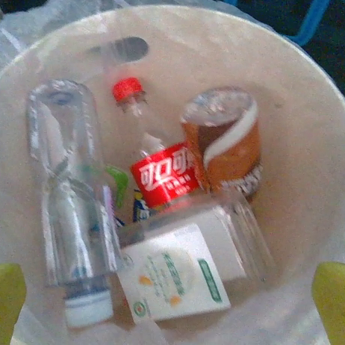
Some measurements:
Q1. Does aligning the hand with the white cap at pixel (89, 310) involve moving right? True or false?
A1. False.

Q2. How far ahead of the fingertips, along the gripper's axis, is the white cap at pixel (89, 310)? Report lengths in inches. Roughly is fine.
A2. 2 inches.

